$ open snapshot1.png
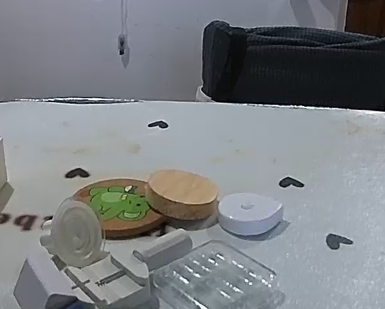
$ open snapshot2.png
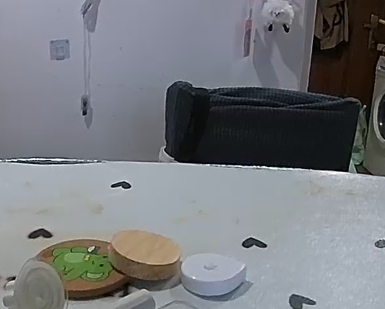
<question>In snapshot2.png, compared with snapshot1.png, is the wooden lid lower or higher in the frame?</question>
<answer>lower</answer>
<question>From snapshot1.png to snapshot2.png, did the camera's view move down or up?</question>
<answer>up</answer>
